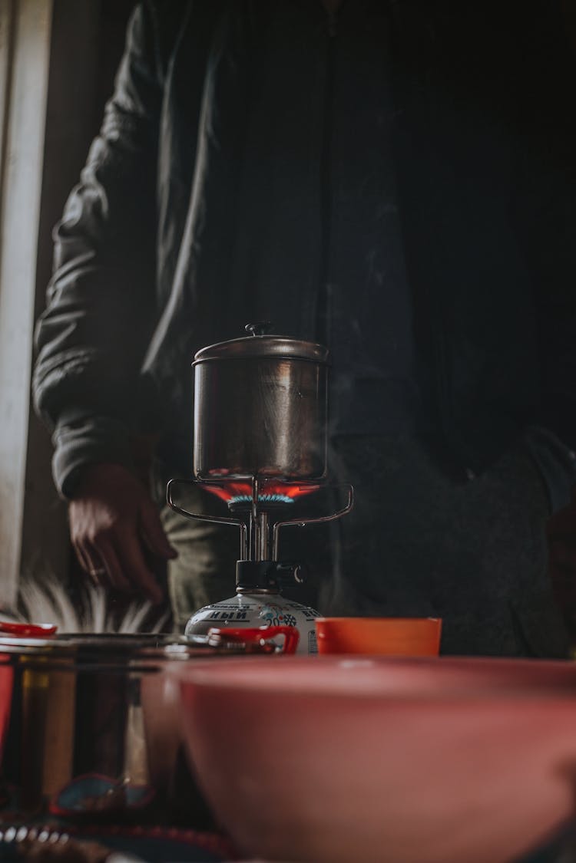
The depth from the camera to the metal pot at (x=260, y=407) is 114.0 centimeters.
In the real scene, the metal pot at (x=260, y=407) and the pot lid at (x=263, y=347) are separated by 5.8 centimeters, point to point.
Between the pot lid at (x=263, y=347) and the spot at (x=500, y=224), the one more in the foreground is the pot lid at (x=263, y=347).
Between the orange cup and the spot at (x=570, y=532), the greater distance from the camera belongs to the spot at (x=570, y=532).
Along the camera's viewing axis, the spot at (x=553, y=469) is 165.4 centimeters out.
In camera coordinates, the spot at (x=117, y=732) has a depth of 66.4 centimeters.
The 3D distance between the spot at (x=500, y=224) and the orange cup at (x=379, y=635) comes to 100.0 centimeters.
